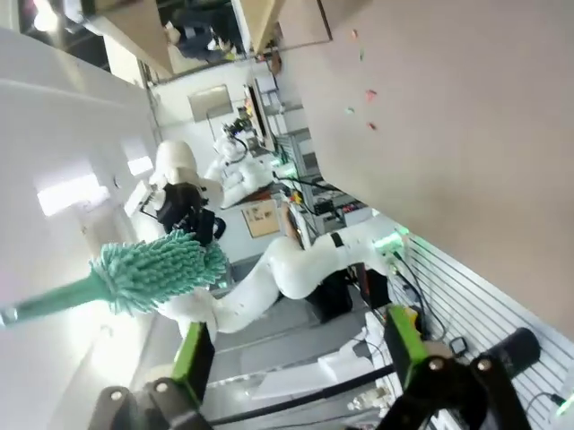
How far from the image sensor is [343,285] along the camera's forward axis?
287.2 cm

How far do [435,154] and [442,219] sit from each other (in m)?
0.095

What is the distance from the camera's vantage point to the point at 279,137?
2.586 meters

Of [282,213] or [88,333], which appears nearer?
[88,333]

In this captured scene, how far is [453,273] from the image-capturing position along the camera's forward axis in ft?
2.227

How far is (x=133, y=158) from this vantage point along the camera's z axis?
4146 millimetres

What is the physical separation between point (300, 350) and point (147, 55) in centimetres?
409.2

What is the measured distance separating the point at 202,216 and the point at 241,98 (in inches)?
225.92

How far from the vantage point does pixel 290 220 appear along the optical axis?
9.692 ft

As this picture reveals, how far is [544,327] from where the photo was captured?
0.395 meters

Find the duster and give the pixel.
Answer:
(156, 270)

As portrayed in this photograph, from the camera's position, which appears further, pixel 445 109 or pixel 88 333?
pixel 88 333

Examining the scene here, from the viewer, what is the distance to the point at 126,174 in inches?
148.85

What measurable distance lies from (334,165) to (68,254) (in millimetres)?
2223

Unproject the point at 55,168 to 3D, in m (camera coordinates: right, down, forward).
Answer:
(-1.906, -0.427, 2.150)

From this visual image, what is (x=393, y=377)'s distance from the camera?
39.75 inches

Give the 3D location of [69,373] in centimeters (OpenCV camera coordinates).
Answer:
(-144.7, 101.7, 162.7)

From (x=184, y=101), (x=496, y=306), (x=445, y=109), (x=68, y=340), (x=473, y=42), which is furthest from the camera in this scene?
(x=184, y=101)
